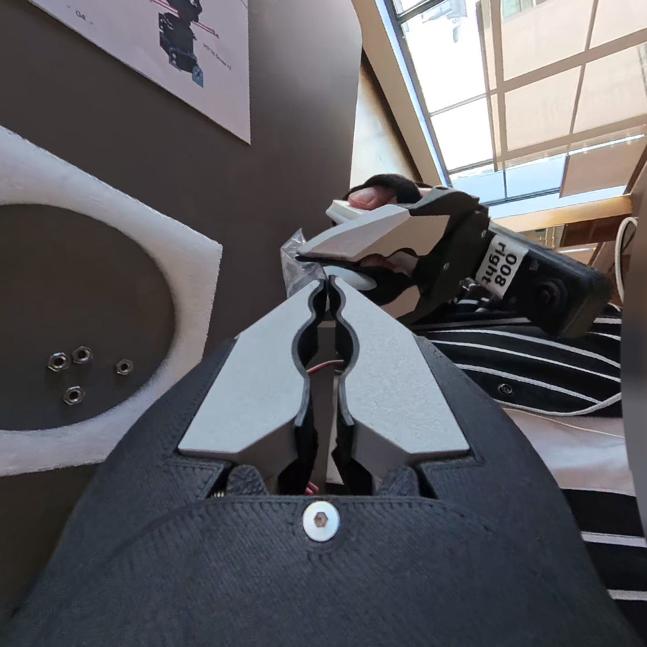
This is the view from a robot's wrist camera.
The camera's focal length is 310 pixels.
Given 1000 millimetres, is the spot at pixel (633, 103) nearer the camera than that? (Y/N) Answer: N.
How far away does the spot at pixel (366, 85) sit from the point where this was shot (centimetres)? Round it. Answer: About 305 centimetres.
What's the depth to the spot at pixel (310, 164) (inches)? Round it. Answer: About 11 inches.
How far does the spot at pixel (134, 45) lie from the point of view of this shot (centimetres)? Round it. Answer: About 16 centimetres.
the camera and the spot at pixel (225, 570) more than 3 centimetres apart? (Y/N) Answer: Y.
